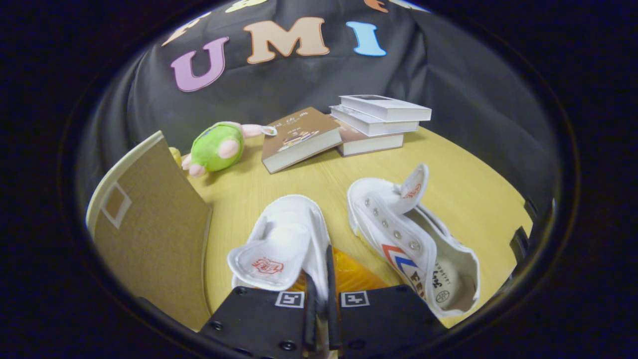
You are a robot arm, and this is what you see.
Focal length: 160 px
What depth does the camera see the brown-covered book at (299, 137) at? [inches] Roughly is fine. about 12 in
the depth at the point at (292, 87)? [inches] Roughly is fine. about 23 in
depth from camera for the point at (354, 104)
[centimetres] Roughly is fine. about 42 cm
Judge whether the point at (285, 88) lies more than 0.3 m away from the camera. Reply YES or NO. YES
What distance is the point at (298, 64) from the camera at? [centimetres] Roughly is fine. about 51 cm
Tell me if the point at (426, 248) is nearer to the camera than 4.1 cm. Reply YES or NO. NO
